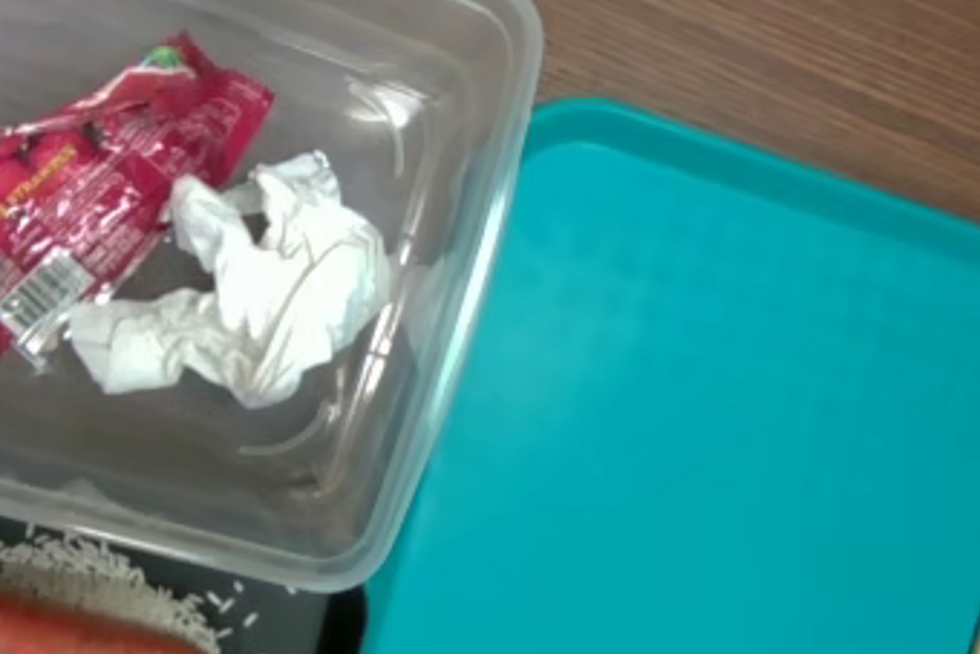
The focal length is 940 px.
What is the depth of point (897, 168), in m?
0.405
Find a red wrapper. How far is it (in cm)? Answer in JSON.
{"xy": [24, 226], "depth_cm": 32.2}
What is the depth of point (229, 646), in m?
0.364
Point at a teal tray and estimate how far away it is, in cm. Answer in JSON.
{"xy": [794, 370], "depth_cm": 40.1}
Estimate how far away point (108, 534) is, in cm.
25.8
